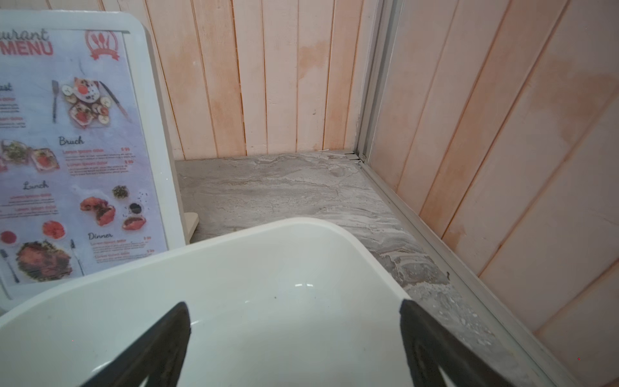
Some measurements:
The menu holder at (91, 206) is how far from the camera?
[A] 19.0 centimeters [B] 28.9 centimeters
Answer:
A
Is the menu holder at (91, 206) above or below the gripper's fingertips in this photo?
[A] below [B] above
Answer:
B
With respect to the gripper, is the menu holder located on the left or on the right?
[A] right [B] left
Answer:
B
